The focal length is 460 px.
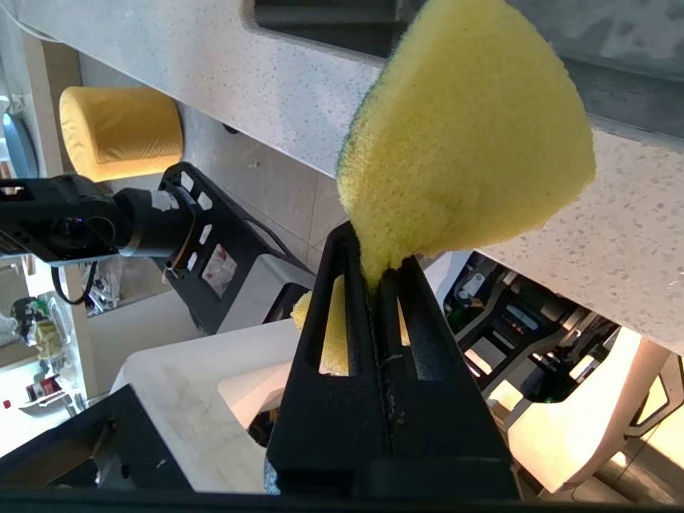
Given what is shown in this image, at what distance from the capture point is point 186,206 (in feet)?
1.93

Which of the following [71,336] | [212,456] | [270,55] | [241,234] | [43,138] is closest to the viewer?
[212,456]

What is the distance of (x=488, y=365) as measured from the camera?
97.0 centimetres

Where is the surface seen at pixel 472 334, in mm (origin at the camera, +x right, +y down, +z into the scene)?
(276, 167, 993)

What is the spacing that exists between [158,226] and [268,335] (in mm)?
257

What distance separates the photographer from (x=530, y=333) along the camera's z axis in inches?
38.50

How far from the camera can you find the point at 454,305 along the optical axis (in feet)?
3.65

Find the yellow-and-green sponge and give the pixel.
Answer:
(470, 135)

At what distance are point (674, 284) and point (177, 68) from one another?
524 mm

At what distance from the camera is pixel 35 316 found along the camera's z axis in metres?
1.52

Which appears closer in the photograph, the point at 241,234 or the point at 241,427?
the point at 241,427

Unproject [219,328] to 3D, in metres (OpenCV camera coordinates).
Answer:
(-0.153, 0.089, 0.561)

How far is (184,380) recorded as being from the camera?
29.6 cm

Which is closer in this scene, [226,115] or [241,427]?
[241,427]

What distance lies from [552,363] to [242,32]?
38.61 inches

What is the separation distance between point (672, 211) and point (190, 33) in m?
0.48

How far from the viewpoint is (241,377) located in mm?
328

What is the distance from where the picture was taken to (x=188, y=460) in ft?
0.82
